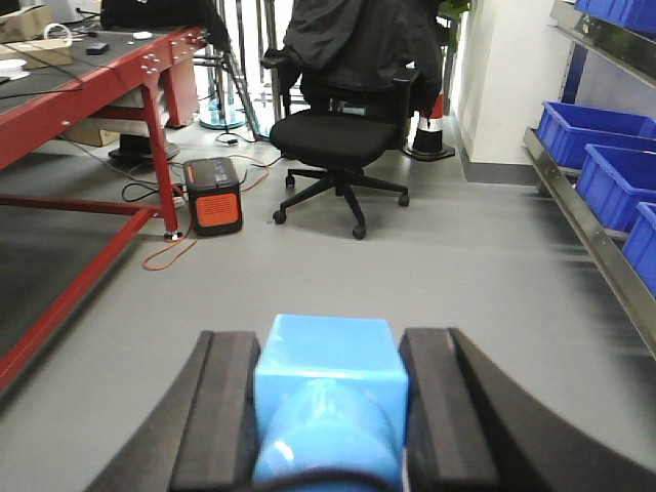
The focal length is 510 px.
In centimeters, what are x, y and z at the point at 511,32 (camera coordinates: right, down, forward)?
(81.4, -87.0, 225.1)

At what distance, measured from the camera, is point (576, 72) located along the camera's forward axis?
2.221 metres

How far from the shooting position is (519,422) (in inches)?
3.04

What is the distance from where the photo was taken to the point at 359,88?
2.272 meters

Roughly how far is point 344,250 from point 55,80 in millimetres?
1188

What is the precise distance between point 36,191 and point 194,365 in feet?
9.403

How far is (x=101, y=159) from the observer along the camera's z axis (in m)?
2.896

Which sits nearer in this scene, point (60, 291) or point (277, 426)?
point (277, 426)

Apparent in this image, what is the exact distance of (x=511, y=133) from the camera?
2488 millimetres

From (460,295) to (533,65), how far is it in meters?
1.149

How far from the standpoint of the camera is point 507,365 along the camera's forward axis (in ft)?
5.197

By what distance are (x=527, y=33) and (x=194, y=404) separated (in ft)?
8.184

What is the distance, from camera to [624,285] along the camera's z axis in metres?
1.407

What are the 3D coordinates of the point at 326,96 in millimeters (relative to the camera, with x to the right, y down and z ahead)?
(2, -631, 2405)

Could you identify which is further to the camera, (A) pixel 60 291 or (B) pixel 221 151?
(B) pixel 221 151

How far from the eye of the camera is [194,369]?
0.097 meters

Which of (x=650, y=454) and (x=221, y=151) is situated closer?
(x=650, y=454)
